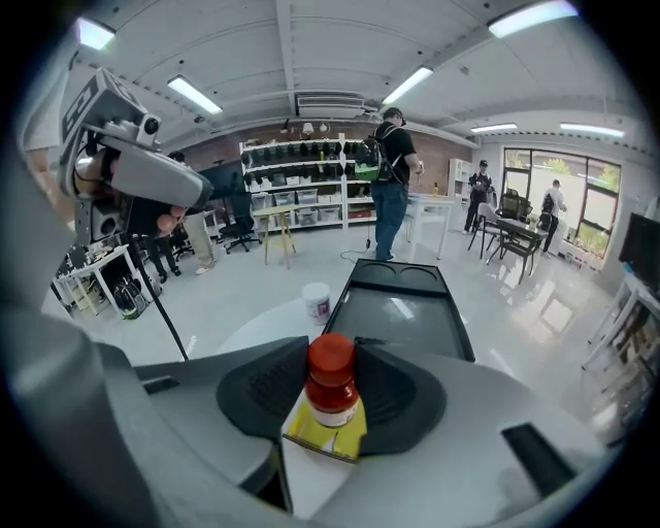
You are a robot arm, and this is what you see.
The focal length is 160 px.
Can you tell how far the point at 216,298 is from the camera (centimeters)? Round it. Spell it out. One hundred fifty-four centimetres
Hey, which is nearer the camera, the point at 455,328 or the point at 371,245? The point at 455,328
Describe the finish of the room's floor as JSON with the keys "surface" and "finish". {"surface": "floor", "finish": "smooth and glossy"}
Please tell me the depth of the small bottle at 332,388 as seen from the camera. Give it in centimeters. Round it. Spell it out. Nine centimetres
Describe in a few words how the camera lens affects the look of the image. Strong fisheye distortion, dark corners
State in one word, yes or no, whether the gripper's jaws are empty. No
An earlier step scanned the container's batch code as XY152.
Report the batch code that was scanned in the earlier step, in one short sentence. The scanned batch code was XY152.
